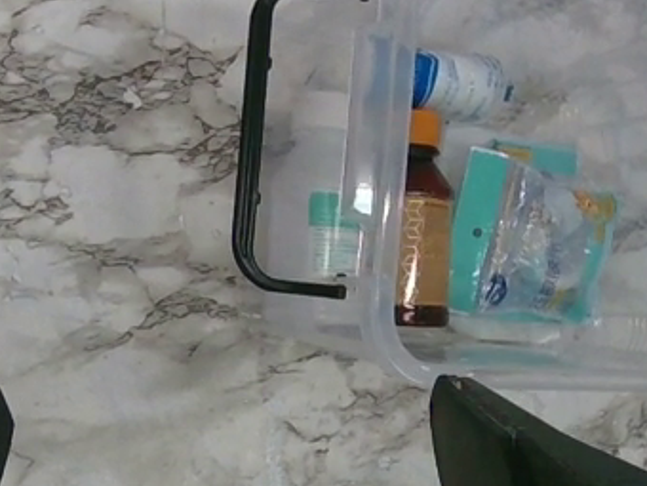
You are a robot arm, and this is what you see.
Q1. Pulling the teal packet at (x=533, y=233) toward the side edge of the photo it's farthest from: right or left?
A1. left

Q2. If a tool must reach the teal packet at (x=533, y=233) from the side not facing the brown bottle at (x=423, y=284), is that left or right, from the camera's view?
A2. right

